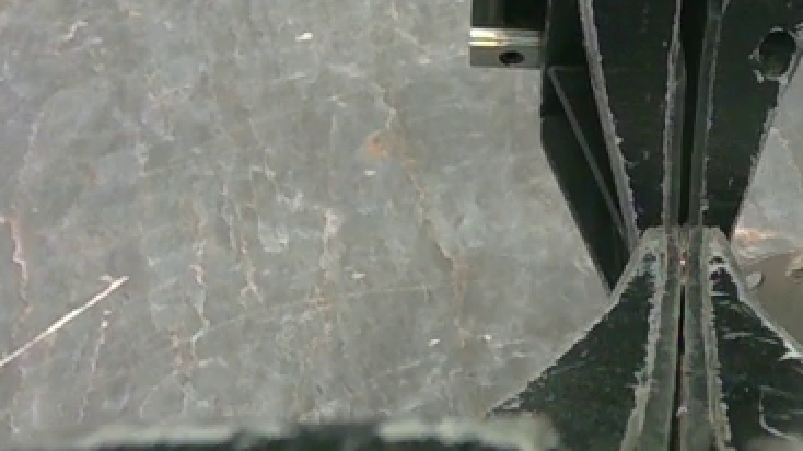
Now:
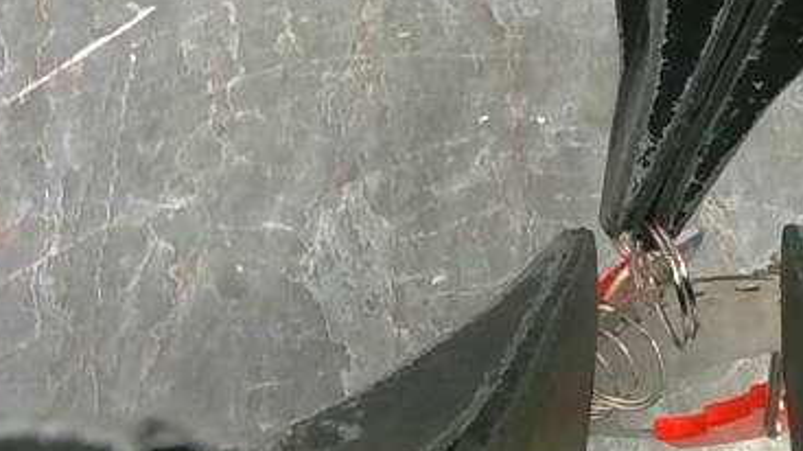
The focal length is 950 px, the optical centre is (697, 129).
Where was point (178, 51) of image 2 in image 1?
[147, 313]
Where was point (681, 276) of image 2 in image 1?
moved
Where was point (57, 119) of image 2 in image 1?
[28, 387]
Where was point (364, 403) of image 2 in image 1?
on the gripper
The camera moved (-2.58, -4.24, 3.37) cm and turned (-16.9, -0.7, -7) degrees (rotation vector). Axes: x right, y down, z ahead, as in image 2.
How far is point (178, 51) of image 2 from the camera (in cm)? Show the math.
Match in image 1: (147, 313)
Lens distortion: small
Without the rotation = (147, 313) rotated by (16.9, 0.7, 7) degrees = (163, -36)
Shift in y = -36 - 51 = -87 px
Pixels from centre = -36 - 129 = -165 px
Depth = (focal length × move down - pixels from centre × move ahead) / shift = (950 × (-4.24) - (-165) × 3.37) / (-87) = (-4028 - (-556.05)) / (-87) = -3471.95 / (-87) = 39.9 cm
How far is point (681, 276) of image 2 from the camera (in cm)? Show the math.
Match in image 1: it moved, so can't triangulate
Estimated depth ≈ 15.5 cm
